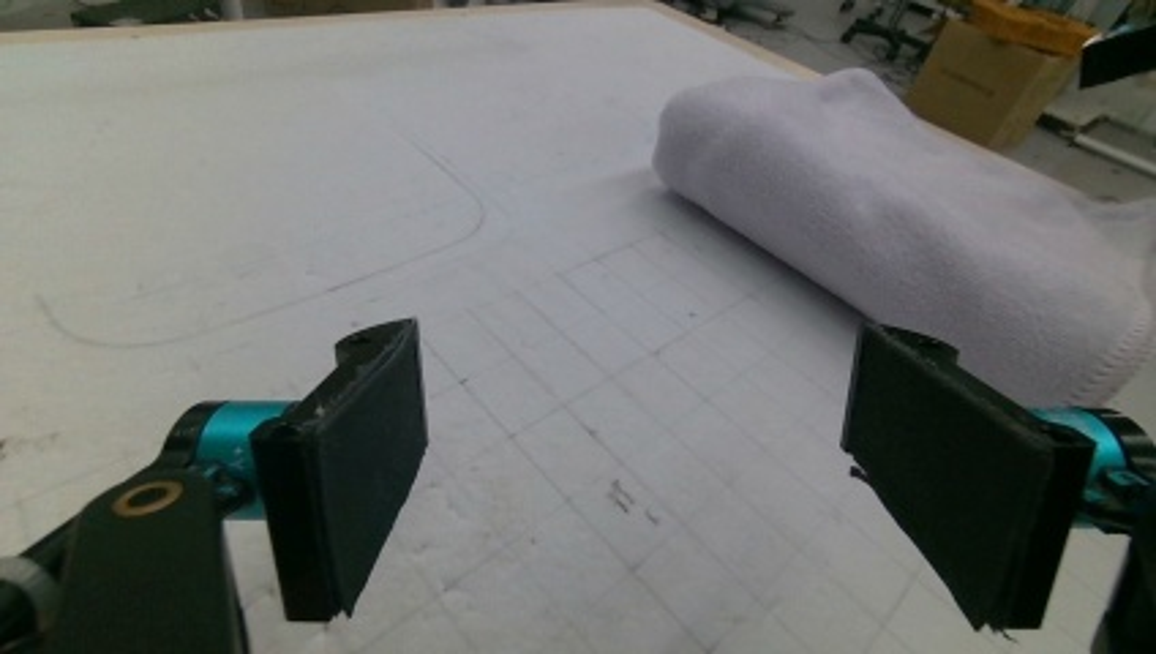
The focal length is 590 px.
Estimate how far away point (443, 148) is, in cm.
27.4
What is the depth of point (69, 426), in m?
0.142
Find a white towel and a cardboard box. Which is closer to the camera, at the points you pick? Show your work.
White towel: at (958, 246), depth: about 19.6 cm
Cardboard box: at (985, 88), depth: about 225.1 cm
Depths: 19.6 < 225.1
Closer: white towel
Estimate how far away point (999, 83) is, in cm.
220.7
